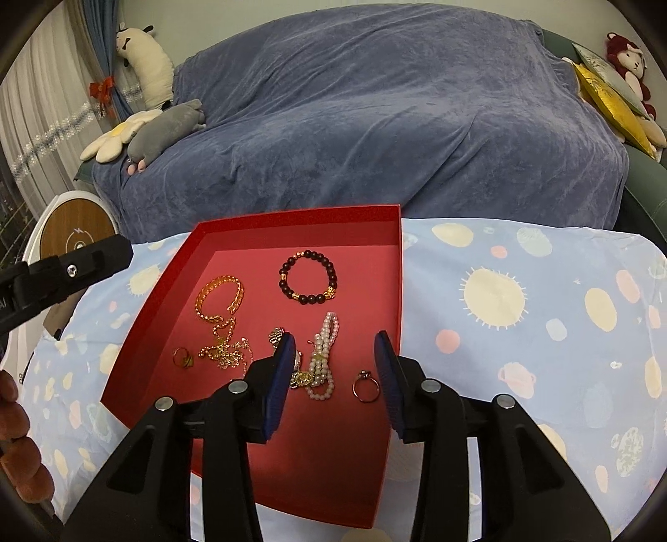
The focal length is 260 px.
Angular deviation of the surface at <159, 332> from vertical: 5 degrees
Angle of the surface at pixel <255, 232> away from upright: 5 degrees
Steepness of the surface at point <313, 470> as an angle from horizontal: 2 degrees
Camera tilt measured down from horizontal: 47 degrees
